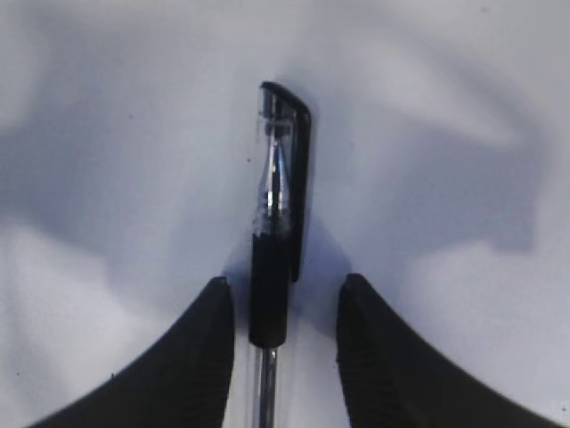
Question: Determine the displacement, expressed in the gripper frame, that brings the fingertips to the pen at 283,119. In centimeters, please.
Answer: 0.1cm to the right, 4.7cm up, 0.4cm forward.

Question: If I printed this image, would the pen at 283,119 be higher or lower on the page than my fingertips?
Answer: Higher.

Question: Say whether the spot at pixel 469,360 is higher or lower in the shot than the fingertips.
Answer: Lower.

